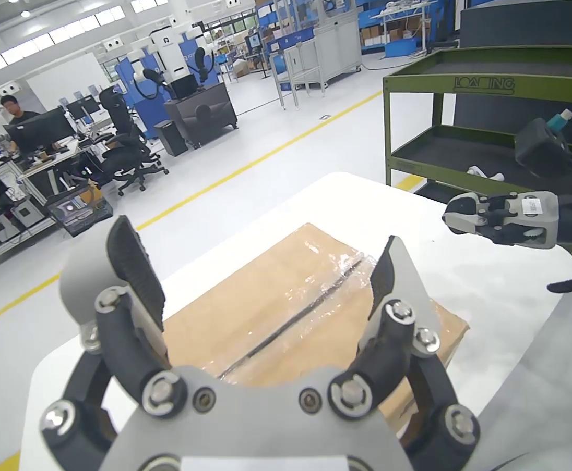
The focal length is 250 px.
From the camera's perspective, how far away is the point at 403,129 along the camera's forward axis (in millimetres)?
2362

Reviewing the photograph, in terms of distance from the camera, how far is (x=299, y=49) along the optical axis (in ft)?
11.984

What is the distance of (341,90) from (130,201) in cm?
341.4

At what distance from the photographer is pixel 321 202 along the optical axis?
0.725 m

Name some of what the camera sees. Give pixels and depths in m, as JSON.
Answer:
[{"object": "cardboard box", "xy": [300, 285], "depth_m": 0.322}, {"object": "white table", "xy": [487, 292], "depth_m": 0.428}, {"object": "green cart", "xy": [437, 84], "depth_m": 0.790}]

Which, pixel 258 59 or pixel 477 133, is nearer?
pixel 477 133

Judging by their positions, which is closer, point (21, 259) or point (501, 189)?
point (501, 189)

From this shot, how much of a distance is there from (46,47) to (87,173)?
4.205 meters

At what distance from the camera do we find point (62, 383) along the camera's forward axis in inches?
18.55

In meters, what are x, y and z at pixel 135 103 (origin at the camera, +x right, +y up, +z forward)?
(-2.712, 2.405, 4.105)

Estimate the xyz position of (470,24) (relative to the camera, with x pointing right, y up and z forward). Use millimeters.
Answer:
(829, 938, 1065)

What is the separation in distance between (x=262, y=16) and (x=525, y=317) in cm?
708.0

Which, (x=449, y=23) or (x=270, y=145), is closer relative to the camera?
(x=270, y=145)

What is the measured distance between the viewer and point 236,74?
6359mm

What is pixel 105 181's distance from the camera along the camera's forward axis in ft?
10.692

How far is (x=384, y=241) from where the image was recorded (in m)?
0.564

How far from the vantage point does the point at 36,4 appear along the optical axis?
4.071 metres

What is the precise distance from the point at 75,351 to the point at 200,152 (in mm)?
3289
